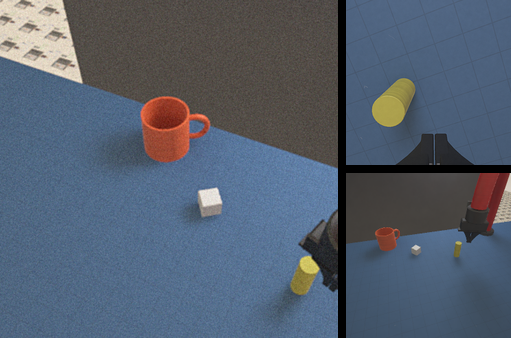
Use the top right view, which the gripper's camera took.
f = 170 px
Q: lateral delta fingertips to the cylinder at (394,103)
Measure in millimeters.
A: 31 mm to the left
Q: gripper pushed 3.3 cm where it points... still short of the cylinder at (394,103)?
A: No
